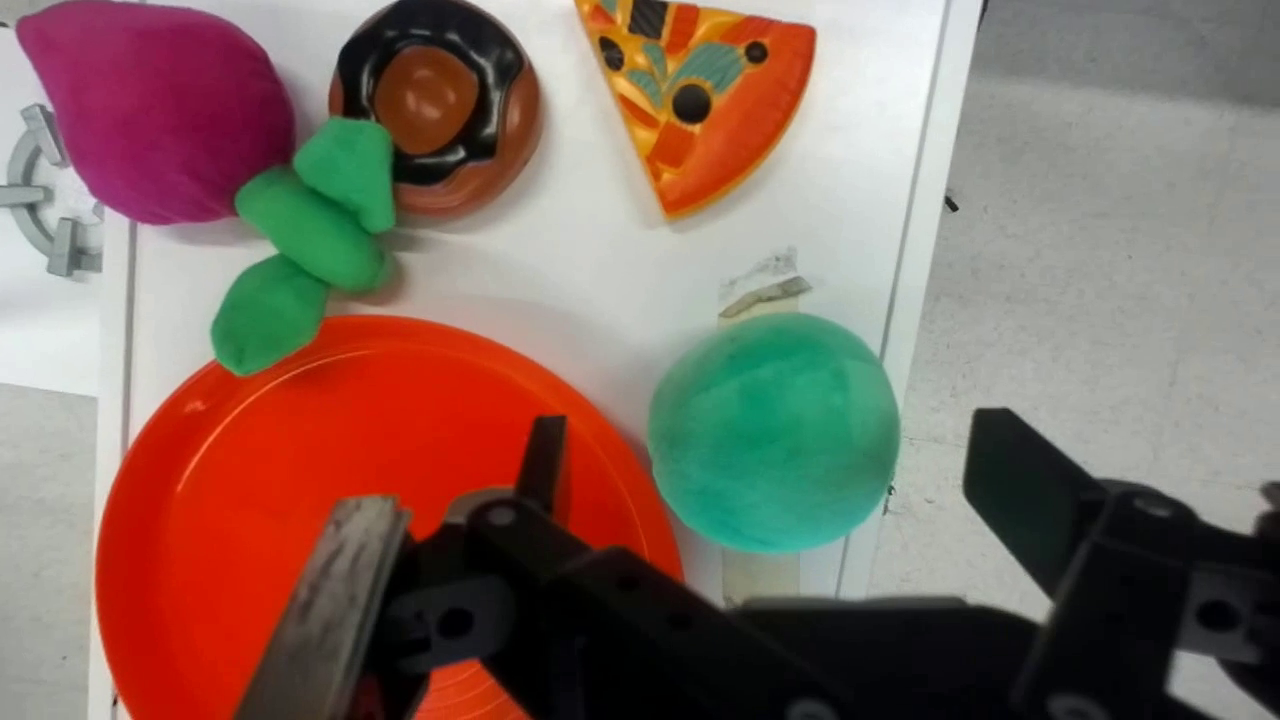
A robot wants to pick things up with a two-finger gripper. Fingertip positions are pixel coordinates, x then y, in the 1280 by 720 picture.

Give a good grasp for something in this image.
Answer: [[629, 502], [907, 341]]

